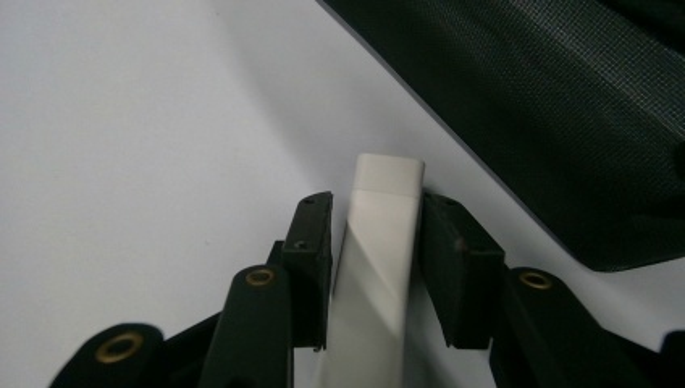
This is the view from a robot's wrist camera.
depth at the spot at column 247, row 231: 12.0 centimetres
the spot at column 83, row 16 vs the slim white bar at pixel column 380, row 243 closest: The slim white bar at pixel column 380, row 243
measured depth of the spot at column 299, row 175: 12.5 centimetres
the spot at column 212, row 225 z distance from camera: 12.2 centimetres
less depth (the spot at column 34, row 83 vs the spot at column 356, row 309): The spot at column 356, row 309
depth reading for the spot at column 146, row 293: 11.8 centimetres
